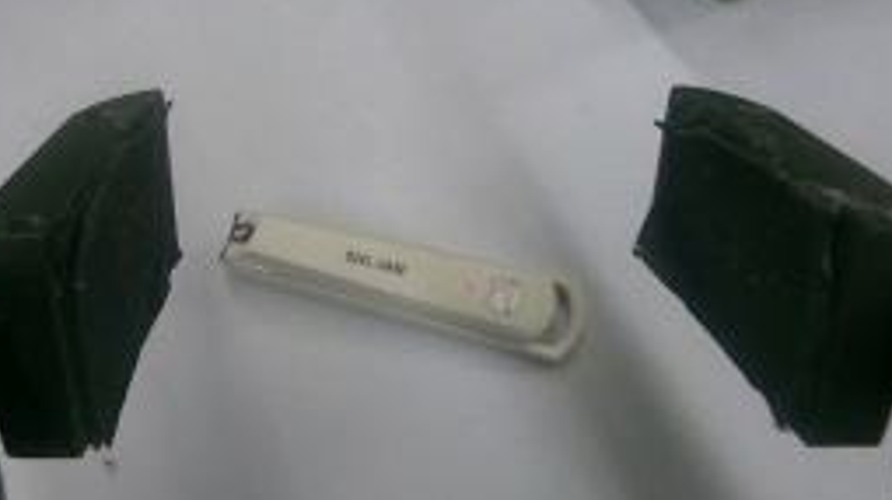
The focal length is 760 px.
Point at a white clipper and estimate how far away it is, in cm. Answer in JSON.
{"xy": [501, 305], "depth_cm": 13.4}
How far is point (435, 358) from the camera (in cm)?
14.2
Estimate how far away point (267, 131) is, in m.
0.175
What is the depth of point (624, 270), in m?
0.140
